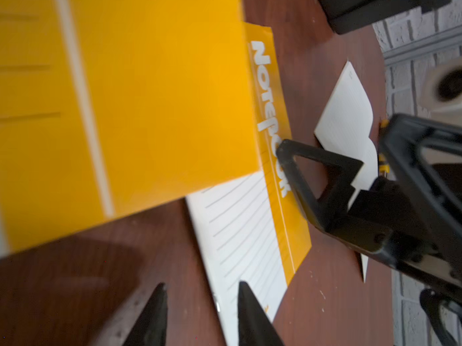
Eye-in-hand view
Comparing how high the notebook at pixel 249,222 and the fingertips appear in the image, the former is higher.
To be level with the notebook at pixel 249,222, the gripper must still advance 6.0 centimetres.
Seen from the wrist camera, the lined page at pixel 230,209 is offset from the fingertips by 1.6 centimetres to the right.
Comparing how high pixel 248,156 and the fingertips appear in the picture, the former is higher.
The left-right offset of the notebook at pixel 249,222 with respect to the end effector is 3.2 centimetres to the right.
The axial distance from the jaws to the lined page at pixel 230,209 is 5.3 centimetres.
